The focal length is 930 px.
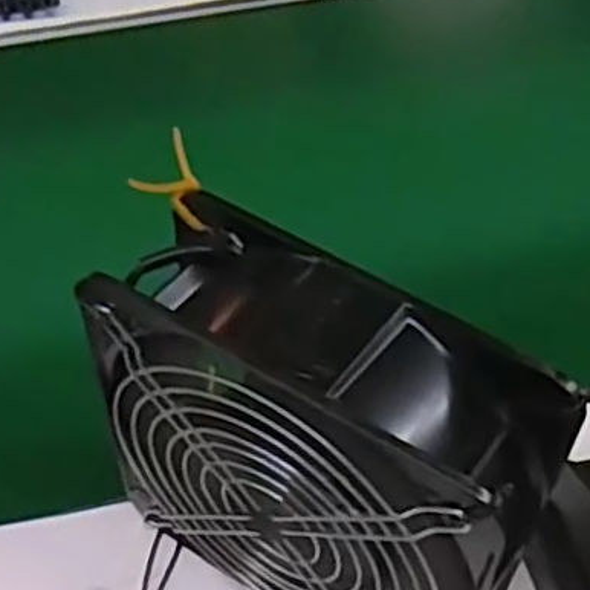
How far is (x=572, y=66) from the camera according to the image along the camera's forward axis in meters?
0.762

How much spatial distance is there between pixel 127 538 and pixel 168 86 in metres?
0.429

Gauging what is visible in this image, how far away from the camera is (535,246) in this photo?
796 mm

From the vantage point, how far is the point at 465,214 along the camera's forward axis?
79.8cm

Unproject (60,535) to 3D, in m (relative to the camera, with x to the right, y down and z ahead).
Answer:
(-0.099, 0.101, 0.386)

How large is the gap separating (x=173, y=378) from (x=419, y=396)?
0.076 m

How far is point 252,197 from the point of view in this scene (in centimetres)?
77.2

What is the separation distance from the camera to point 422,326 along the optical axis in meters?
0.281

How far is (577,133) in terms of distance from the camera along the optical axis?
775 mm

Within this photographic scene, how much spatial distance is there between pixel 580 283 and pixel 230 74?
334 mm

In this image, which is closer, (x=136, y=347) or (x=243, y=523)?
(x=136, y=347)

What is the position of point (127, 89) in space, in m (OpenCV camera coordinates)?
(-0.125, -0.152, 0.722)

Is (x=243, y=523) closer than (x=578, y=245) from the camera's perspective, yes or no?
Yes

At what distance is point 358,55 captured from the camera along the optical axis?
75.8 cm

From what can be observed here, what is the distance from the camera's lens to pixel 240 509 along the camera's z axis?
318mm

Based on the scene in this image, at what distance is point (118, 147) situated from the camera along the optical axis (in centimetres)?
74.1

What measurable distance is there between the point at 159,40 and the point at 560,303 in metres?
0.386

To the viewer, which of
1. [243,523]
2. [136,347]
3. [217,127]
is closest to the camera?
[136,347]

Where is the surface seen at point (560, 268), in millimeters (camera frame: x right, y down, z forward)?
(224, -22, 793)

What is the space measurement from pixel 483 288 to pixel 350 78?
206mm

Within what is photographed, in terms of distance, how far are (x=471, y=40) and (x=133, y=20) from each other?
26.2cm

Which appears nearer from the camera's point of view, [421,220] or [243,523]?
[243,523]

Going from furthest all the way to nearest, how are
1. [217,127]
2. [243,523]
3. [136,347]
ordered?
[217,127], [243,523], [136,347]
